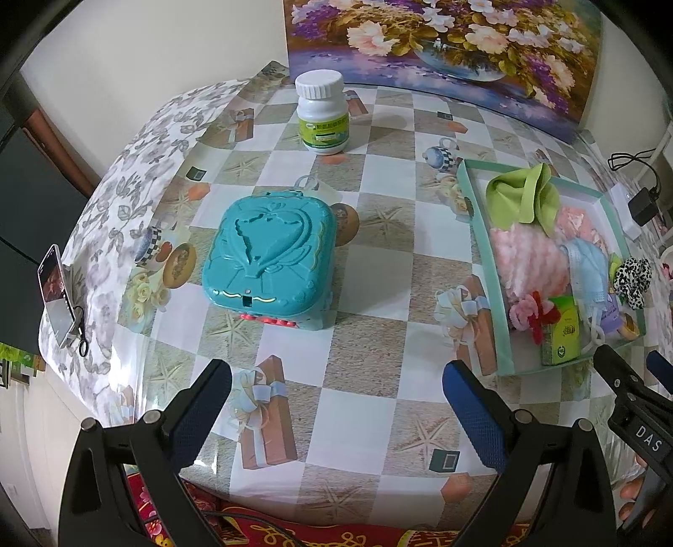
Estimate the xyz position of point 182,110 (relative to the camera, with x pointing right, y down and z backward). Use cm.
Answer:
(-34.3, -40.0, -39.8)

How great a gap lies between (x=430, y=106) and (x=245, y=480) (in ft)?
1.781

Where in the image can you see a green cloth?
(521,193)

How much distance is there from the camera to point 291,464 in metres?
0.175

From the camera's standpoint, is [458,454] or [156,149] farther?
[156,149]

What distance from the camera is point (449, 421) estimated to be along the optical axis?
180 millimetres

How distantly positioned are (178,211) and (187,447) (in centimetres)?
28.8

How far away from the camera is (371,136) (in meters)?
0.300

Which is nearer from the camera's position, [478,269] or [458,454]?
[458,454]

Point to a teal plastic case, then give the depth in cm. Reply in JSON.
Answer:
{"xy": [269, 261], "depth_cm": 14.5}

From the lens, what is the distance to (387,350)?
20.8 centimetres

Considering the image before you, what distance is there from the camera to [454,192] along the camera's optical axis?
0.849ft

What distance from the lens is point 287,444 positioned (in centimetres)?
18.2

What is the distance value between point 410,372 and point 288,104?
43.0 cm

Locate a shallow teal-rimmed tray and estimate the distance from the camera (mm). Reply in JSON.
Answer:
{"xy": [475, 219], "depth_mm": 227}

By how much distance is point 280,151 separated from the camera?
30.0 cm

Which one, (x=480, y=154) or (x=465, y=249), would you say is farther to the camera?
(x=480, y=154)

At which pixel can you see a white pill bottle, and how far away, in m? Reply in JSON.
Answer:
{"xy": [323, 113], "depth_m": 0.227}

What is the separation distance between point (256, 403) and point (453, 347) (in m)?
0.176

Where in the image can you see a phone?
(54, 290)

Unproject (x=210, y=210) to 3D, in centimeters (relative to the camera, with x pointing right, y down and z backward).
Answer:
(-14.6, -9.2, -26.8)

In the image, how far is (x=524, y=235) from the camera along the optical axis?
19.4 cm
